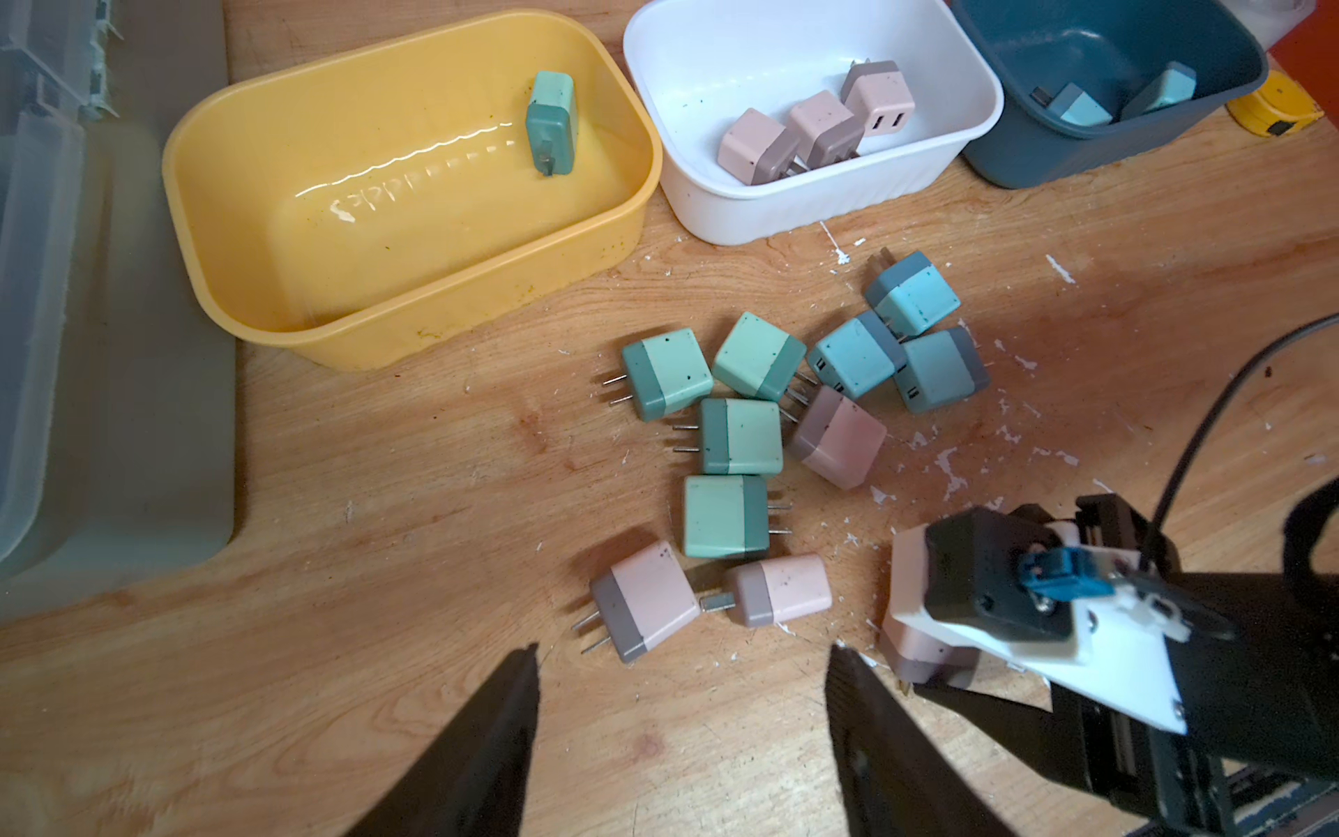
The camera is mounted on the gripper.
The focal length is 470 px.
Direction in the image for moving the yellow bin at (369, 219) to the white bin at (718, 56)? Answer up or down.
Up
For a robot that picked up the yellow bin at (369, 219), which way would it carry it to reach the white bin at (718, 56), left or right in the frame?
Right
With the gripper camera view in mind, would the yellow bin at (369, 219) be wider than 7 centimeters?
Yep
